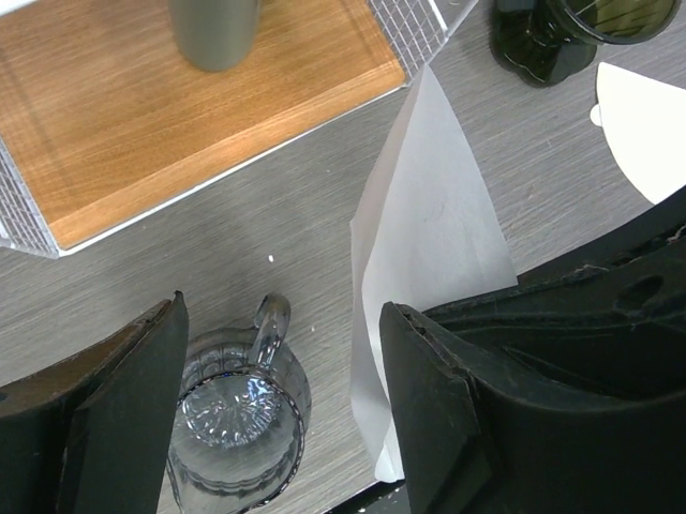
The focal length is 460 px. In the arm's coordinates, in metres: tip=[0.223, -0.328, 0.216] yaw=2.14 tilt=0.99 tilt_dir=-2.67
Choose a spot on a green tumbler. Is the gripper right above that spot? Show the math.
Green tumbler: at (214, 24)
Where the gripper would land: (248, 311)
Offset right in the picture ≈ -0.027 m
Offset up in the picture ≈ 0.174 m
Picture right, in the arm's axes = (cos(yaw), sin(yaw)) = (cos(2.14), sin(2.14)) = (-0.539, 0.842)
Picture up, in the arm's axes = (-sin(yaw), cos(yaw)) = (-0.842, -0.539)
Move = offset right · picture right + offset up · picture up = -0.027 · (-0.539, 0.842) + 0.174 · (-0.842, -0.539) = (-0.132, -0.117) m
New position = tip + move = (0.223, -0.328) + (-0.132, -0.117) = (0.091, -0.445) m
Distance to move = √((-0.132)² + (-0.117)²) = 0.176 m
Lined up (within 0.02 m)? 0.176 ≥ 0.02, so no
